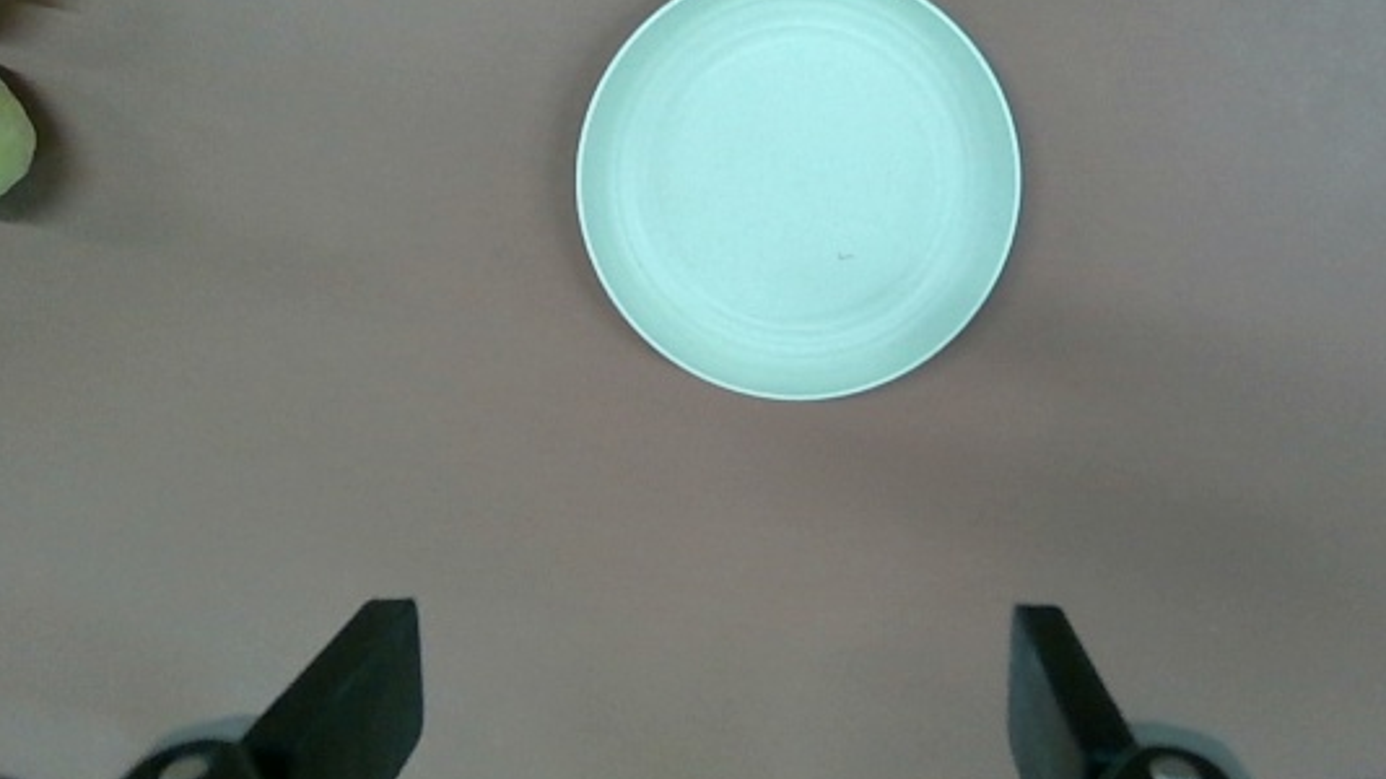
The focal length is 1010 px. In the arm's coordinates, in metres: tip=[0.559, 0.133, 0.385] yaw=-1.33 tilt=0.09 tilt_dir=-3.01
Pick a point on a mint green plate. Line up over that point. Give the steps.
Mint green plate: at (798, 164)
Going straight down, the gripper lands at: (769, 229)
Offset right in the image ~ 0.015 m
Offset up in the image ~ 0.033 m
Image right, in the arm's axes = (cos(yaw), sin(yaw)) = (cos(-1.33), sin(-1.33)) = (0.238, -0.971)
Image up, in the arm's axes = (-sin(yaw), cos(yaw)) = (0.971, 0.238)
Move = offset right * image right + offset up * image up = 0.015 * (0.238, -0.971) + 0.033 * (0.971, 0.238) = (0.036, -0.007) m
Target = tip + move = (0.559, 0.133) + (0.036, -0.007) = (0.595, 0.126) m
Length of the move = sqrt(0.036**2 + (-0.007)**2) = 0.037 m
Already lined up (within 0.02 m)? 0.037 >= 0.02, so no
